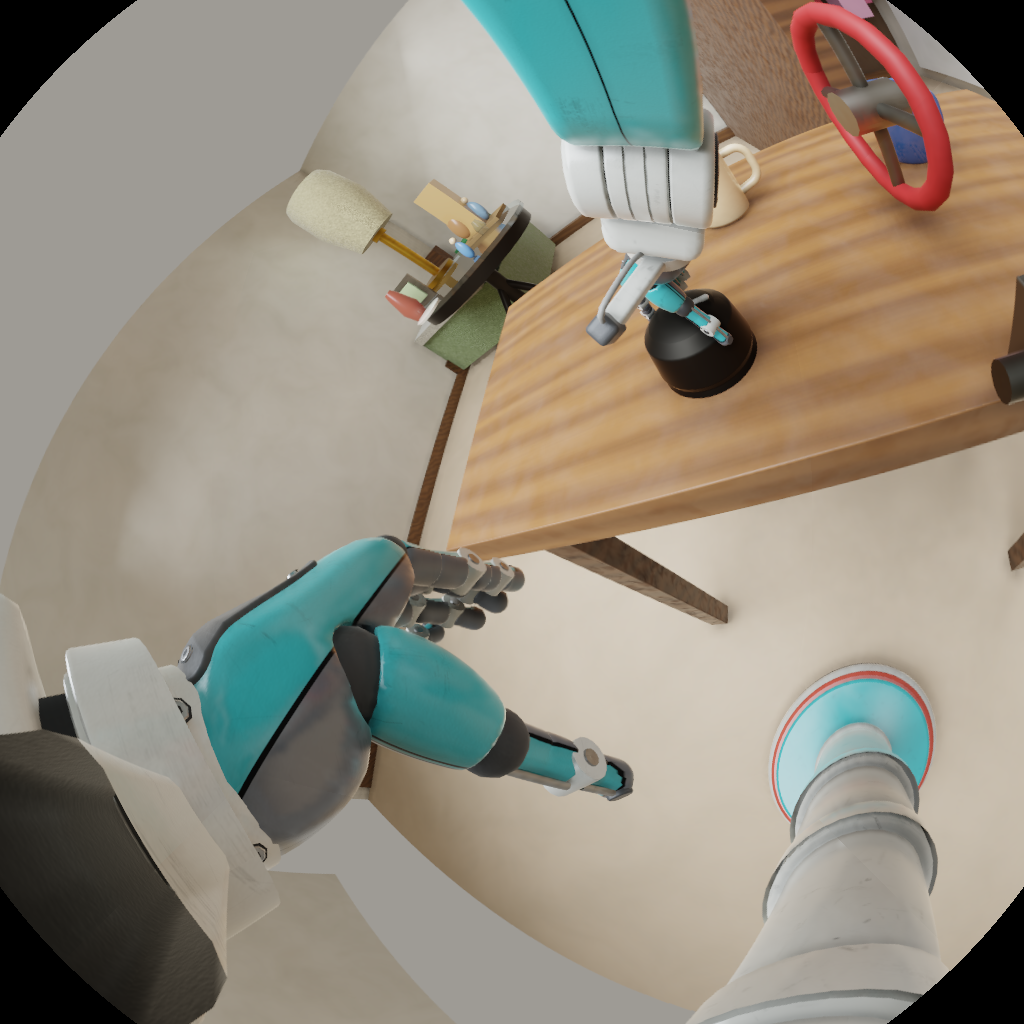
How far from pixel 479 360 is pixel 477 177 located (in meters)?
1.76

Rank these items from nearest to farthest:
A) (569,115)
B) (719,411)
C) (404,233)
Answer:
(569,115) < (719,411) < (404,233)

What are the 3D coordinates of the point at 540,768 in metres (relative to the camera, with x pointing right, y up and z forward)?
(0.006, -0.051, 0.064)

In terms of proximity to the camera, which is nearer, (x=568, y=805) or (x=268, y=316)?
(x=568, y=805)

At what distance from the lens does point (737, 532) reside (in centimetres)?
96.9

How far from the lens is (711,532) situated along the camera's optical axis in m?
1.04

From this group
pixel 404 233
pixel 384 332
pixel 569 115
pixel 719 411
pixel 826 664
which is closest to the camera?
pixel 569 115

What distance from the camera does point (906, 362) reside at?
0.447 ft

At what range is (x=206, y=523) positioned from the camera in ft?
5.36

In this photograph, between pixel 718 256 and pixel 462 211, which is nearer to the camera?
pixel 718 256

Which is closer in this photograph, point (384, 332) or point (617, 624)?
point (617, 624)

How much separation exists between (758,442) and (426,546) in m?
2.34

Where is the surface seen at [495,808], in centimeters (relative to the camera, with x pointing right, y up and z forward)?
(-6.4, -115.0, 117.4)

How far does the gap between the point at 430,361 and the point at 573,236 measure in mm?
1737

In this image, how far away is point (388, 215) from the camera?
6.195ft

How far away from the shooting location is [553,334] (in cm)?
49.0

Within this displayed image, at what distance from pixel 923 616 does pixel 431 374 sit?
3.19 meters

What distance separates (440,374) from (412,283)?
1.02 metres

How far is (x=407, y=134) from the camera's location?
6.659 ft

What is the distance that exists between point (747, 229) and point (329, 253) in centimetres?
332.6

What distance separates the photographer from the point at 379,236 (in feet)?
6.56

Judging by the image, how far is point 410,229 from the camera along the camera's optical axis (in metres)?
2.99

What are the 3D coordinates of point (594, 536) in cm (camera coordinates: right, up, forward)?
(7.8, -2.3, 35.5)
